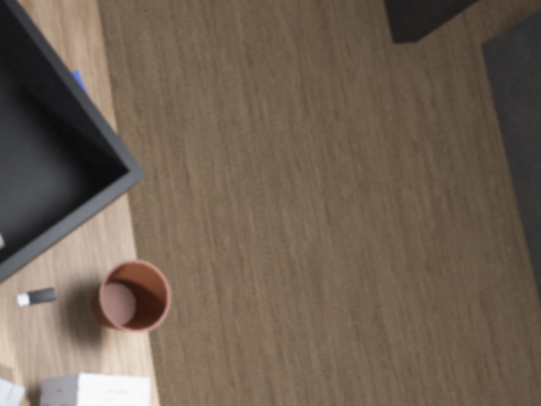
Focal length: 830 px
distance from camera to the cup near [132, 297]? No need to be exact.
100 centimetres
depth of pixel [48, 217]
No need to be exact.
98 centimetres
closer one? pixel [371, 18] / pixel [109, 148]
pixel [109, 148]
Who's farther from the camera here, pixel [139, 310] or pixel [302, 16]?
pixel [302, 16]
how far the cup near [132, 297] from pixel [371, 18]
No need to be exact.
143 centimetres
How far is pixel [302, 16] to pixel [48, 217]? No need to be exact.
131 centimetres
